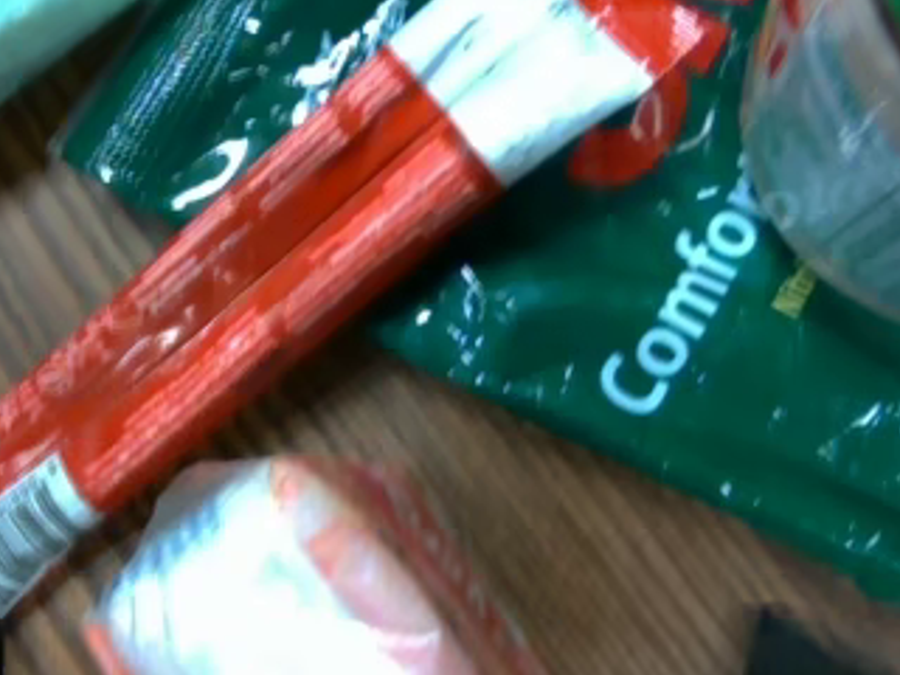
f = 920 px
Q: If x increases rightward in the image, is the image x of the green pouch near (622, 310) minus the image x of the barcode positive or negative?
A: Positive
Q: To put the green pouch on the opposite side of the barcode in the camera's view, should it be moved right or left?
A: Left
